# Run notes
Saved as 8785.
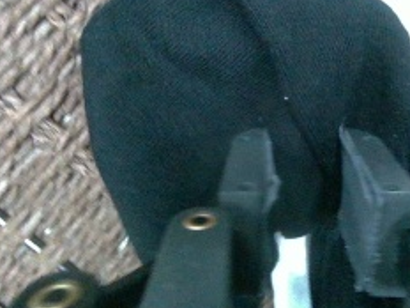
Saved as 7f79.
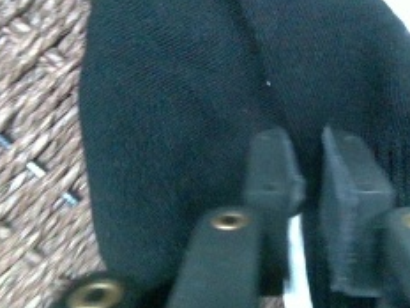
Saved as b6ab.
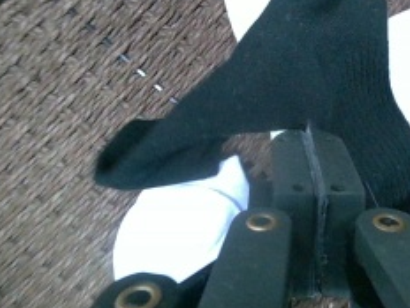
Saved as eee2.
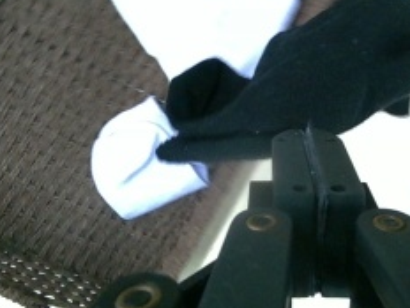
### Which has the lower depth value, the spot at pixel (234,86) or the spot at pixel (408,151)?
the spot at pixel (234,86)

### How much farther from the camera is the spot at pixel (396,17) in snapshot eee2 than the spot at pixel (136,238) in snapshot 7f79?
6.6 cm

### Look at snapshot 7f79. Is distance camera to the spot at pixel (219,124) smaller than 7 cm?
no

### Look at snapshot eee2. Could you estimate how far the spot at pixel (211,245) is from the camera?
38.8 cm

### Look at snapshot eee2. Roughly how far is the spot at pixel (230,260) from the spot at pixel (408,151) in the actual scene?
36.3 cm

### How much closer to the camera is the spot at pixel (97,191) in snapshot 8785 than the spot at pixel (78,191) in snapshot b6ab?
12.3 cm

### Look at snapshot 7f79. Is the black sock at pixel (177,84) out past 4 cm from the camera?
yes

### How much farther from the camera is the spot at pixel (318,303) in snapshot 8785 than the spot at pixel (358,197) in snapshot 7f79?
2.1 cm

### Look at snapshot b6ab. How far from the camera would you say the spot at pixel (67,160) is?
23.6 cm

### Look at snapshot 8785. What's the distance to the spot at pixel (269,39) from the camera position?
8.8 cm

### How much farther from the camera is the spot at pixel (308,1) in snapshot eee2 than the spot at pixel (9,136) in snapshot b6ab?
9.7 cm

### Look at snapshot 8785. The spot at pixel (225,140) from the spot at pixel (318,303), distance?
4.5 cm

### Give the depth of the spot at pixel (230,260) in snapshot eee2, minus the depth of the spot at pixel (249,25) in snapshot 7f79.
-2.9 cm

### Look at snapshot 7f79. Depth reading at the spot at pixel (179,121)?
9.6 cm

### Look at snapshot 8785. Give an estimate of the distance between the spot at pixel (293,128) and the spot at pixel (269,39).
2.2 cm

